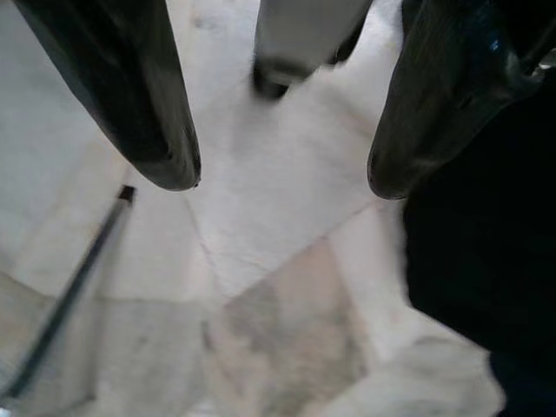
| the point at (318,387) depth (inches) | 28.6 |
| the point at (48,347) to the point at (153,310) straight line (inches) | 10.3 |
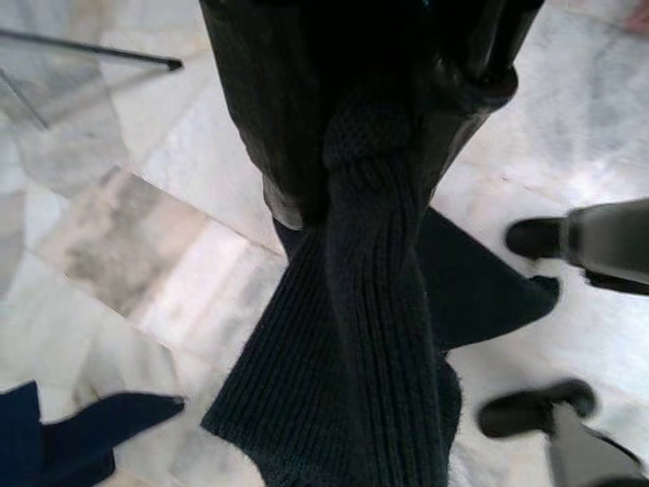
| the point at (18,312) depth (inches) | 40.2 |
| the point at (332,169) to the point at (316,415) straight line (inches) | 1.7 |
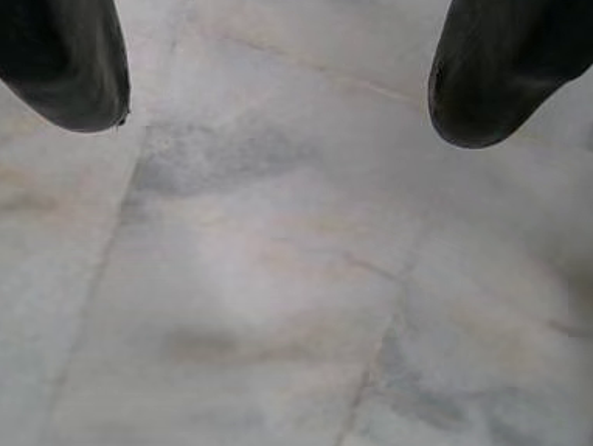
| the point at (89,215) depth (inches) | 25.7 |
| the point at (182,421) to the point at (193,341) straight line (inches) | 3.8 |
